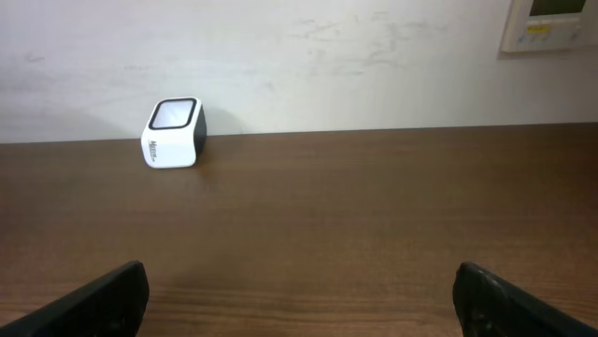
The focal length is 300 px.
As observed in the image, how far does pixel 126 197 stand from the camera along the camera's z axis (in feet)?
1.49

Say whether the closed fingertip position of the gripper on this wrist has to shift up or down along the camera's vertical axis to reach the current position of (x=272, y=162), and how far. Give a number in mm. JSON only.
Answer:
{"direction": "up", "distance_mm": 43}

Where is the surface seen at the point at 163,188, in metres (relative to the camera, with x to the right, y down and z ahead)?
(-0.205, 0.033, 0.468)

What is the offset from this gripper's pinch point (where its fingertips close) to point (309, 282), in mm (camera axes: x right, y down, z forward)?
(13, 78, 204)

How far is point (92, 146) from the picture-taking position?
630 millimetres

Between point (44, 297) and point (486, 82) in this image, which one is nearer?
point (44, 297)

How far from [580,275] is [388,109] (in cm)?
39.6

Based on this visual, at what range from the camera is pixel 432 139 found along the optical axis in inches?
22.40

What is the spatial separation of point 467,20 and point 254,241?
20.25 inches

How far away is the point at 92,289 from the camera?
7.4 centimetres

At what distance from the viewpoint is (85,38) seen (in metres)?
0.56

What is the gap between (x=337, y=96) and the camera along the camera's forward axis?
597 mm

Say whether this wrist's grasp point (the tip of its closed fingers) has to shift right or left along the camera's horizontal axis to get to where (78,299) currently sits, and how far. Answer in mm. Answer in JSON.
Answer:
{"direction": "left", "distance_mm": 50}

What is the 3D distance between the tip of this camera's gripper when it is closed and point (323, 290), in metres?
0.21

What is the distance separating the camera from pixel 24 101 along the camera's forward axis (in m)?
0.63

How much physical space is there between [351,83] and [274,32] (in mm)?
172

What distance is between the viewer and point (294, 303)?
0.28m

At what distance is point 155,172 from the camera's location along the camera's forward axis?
0.52 m

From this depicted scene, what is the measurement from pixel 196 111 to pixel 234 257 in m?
0.31

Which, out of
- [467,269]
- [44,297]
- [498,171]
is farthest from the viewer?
[498,171]

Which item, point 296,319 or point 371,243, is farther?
point 371,243

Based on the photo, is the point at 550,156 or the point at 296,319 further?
the point at 550,156

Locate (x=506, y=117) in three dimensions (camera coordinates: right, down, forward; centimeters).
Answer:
(42.4, -10.0, 60.5)

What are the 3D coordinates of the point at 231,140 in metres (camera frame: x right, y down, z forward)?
(-0.132, -0.053, 0.615)

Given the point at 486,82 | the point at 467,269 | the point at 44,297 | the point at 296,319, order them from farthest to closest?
the point at 486,82 > the point at 44,297 > the point at 296,319 > the point at 467,269

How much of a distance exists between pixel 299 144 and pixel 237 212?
0.720ft

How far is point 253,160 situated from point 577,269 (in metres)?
0.44
